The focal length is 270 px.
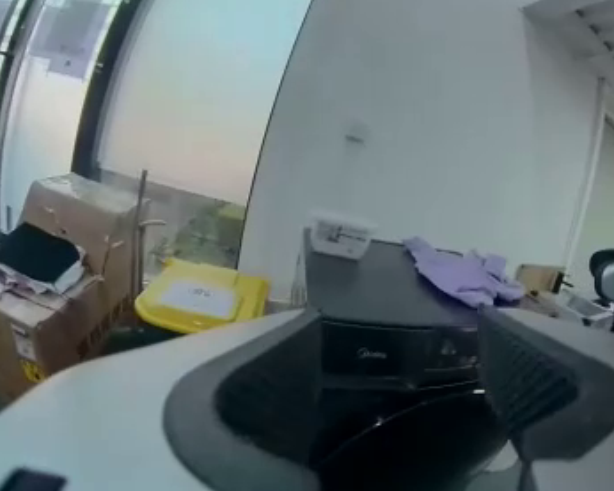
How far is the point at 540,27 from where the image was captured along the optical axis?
88.2 centimetres

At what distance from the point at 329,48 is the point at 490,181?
1.11 meters

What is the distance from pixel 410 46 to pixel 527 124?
0.91 meters

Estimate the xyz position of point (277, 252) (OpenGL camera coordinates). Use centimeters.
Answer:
(-12.7, -3.2, -121.6)

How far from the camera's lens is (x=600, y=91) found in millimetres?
1041

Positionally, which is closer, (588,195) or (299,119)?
(299,119)

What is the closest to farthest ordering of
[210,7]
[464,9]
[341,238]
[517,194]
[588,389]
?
1. [588,389]
2. [341,238]
3. [464,9]
4. [210,7]
5. [517,194]

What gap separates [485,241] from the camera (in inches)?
51.85

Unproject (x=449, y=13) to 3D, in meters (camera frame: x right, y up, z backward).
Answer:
(0.651, 1.170, -0.877)

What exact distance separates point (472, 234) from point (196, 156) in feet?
5.04

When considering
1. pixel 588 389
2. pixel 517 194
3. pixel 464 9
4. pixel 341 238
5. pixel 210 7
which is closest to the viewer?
pixel 588 389

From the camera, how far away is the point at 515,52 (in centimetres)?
95.1

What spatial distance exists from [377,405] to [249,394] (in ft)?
1.46

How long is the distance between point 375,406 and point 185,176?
1.33 meters

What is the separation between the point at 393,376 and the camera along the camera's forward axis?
1.396ft

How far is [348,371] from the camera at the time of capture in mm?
419

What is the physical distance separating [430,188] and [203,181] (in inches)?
45.46

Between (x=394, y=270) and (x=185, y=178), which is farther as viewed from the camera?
(x=185, y=178)

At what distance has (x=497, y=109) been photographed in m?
1.07

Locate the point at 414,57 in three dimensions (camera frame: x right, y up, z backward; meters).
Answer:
(0.456, 0.873, -0.964)

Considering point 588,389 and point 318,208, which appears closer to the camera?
point 588,389

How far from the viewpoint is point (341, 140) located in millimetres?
1087

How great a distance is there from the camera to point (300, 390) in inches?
4.38
